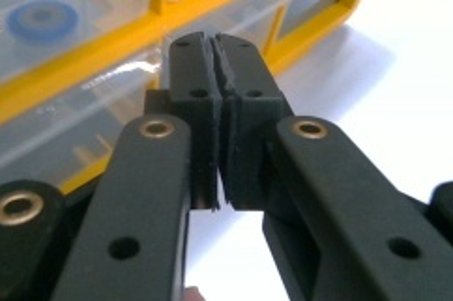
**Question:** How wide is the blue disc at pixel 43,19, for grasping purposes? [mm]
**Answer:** About 16 millimetres

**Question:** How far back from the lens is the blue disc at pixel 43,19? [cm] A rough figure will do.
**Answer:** About 15 centimetres

